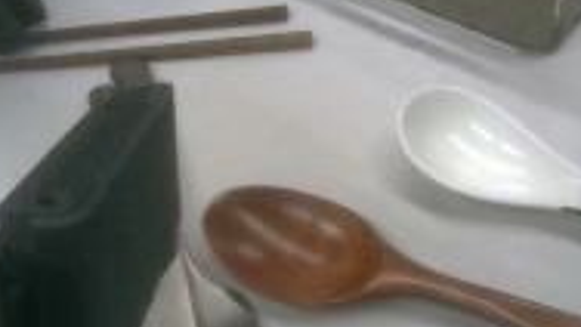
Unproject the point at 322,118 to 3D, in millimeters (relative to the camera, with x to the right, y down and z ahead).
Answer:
(14, -20, 286)

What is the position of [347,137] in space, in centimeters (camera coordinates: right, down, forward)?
(2.4, -1.1, 27.7)

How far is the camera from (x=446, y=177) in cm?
23.9

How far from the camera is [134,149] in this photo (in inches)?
3.16

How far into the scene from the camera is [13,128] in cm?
32.3

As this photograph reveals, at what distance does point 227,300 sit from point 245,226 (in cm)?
2.6

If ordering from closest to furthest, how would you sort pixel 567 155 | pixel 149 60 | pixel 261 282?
1. pixel 261 282
2. pixel 567 155
3. pixel 149 60

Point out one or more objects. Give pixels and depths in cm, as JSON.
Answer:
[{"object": "chopsticks", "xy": [140, 50], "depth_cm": 33.8}, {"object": "white spoon", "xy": [480, 152], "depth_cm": 24.4}, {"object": "wooden spoon", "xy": [319, 251], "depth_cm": 22.5}]

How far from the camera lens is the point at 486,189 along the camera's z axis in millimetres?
234

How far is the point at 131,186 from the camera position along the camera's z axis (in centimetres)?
8.0

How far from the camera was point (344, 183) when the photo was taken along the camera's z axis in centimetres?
26.3

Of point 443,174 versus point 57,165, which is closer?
point 57,165

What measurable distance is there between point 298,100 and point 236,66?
0.041 meters

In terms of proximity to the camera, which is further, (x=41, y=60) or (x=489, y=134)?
(x=41, y=60)

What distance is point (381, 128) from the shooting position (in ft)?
0.907

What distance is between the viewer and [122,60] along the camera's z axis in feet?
1.110

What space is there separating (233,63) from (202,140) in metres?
0.049

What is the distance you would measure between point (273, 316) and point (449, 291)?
2.36 inches
